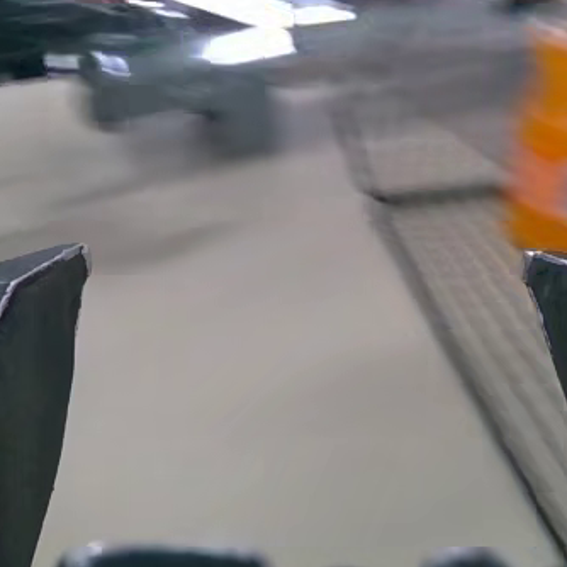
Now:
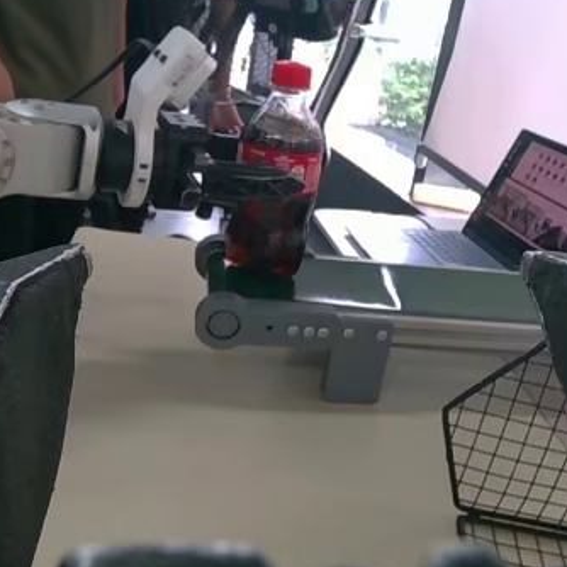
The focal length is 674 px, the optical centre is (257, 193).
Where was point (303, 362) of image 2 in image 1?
[198, 135]
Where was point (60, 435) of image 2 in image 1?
on the gripper
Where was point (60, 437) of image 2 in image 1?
on the gripper
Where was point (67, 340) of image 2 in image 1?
on the gripper
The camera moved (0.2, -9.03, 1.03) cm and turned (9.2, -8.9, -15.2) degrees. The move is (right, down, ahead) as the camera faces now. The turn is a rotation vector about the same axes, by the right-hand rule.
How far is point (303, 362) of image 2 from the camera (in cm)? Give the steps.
Same point in image 1: (198, 135)
Lens distortion: small
With the camera's turn undone = (198, 135) rotated by (-9.2, 8.9, 15.2) degrees = (305, 243)
Parallax in y = 243 - 362 = -119 px
Pixels from centre = 243 - 193 = 50 px
Depth = (focal length * move down - pixels from centre * move ahead) / parallax = (674 * (-9.03) - 50 * 1.03) / (-119) = (-6086.22 - 51.5) / (-119) = -6137.72 / (-119) = 51.6 cm
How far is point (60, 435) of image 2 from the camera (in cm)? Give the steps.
Same point in image 1: it moves with the camera, so can't triangulate
Estimated depth: about 8.9 cm
